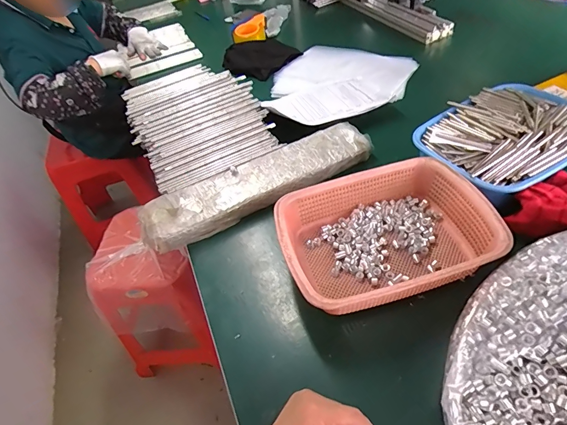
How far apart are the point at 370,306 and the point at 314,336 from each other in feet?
0.285

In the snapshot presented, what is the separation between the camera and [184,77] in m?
1.073

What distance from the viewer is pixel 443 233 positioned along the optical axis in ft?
1.881

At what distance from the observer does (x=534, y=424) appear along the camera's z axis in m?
0.356

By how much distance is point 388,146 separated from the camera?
31.59 inches

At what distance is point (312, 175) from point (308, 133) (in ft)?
0.400

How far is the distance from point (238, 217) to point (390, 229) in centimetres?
26.2

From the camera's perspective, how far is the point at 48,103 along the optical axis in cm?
92.0

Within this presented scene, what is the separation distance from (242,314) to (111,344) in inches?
36.54

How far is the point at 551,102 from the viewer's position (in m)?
0.643

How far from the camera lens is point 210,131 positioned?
29.39 inches

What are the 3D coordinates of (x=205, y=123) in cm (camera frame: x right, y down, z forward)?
(-16.3, -18.6, 76.5)

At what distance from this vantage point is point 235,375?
46.9 cm

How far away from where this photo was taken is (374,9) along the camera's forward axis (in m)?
1.207

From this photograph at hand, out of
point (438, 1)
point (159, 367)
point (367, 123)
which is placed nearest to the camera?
point (367, 123)

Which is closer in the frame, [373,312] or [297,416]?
[297,416]

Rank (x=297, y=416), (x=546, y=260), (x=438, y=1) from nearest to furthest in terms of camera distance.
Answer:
(x=297, y=416)
(x=546, y=260)
(x=438, y=1)

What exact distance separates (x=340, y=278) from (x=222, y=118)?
1.405ft

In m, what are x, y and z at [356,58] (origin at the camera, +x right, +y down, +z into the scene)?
(0.205, -0.432, 1.022)

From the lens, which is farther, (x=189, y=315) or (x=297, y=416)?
(x=189, y=315)

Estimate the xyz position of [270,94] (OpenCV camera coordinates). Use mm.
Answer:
(-34, -307, 948)

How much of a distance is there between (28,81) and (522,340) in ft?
3.615

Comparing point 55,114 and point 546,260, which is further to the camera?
point 55,114
